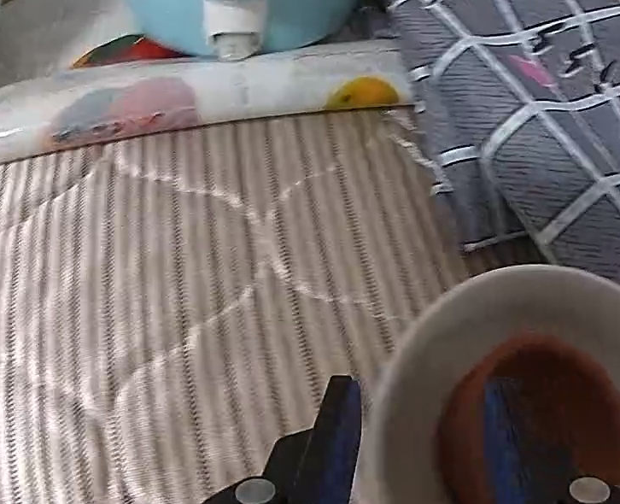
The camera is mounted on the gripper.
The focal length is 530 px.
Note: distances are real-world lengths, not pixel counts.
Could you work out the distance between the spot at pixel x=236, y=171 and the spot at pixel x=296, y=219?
0.040 m

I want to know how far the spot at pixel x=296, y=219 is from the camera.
0.239 m

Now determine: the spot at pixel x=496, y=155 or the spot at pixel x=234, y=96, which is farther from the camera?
the spot at pixel x=234, y=96

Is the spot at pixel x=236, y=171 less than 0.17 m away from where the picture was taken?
no

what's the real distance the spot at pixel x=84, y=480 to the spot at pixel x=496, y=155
0.208 m

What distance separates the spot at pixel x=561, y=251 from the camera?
0.187 m

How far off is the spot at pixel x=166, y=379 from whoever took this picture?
0.196 m

